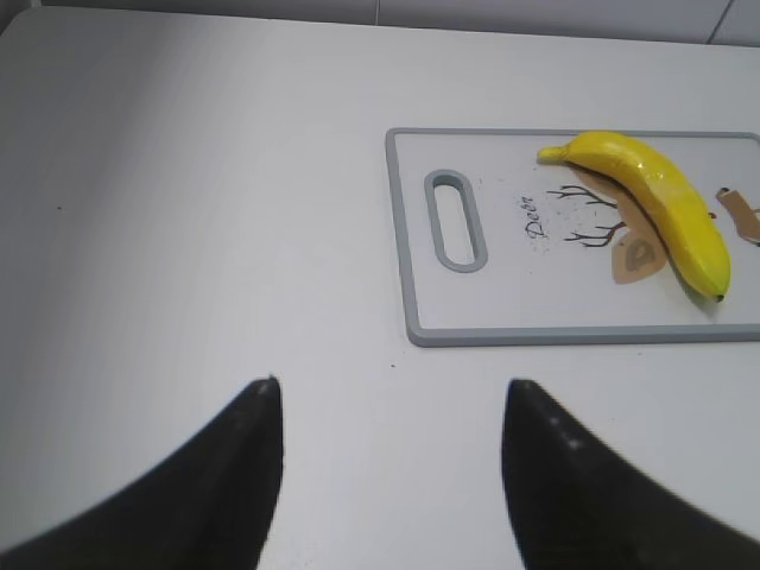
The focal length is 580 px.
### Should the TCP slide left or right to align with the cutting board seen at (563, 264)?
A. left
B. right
B

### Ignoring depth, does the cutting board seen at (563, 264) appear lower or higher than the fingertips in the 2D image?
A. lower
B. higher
B

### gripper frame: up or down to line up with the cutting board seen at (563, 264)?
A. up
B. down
B

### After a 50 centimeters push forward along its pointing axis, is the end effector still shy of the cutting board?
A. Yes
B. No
B

